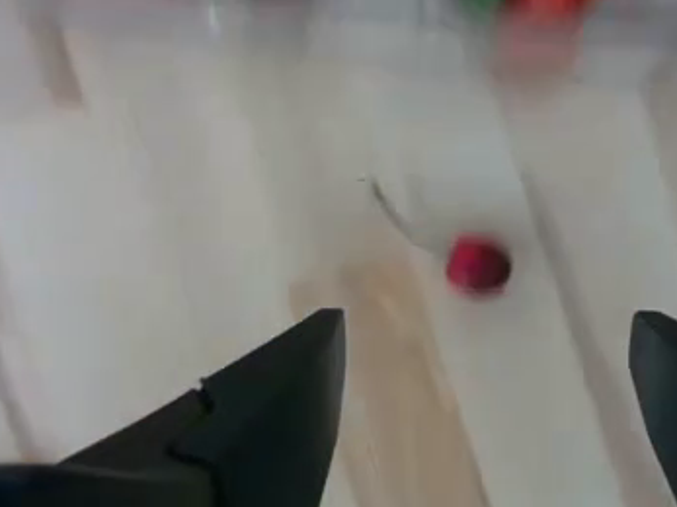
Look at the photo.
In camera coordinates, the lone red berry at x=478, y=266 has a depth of 192 mm.
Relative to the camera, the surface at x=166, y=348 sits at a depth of 225 mm.
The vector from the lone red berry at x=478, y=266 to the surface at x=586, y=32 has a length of 87 mm.
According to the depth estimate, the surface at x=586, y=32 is 197 mm from the camera.
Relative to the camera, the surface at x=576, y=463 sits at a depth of 208 mm.
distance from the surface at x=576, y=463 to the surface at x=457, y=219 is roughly 93 mm
